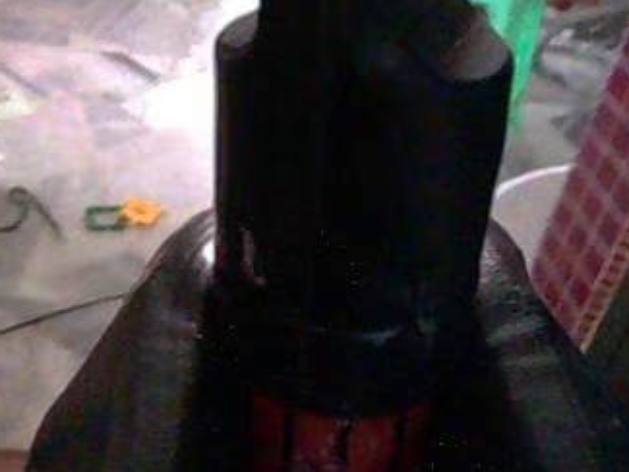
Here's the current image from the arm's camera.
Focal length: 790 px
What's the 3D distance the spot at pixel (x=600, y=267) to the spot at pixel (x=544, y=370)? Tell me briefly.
Estimated: 96 centimetres.
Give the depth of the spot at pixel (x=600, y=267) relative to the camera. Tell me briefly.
It's 97 centimetres away.
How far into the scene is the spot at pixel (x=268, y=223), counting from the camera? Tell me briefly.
The camera is 6 centimetres from the spot at pixel (x=268, y=223).
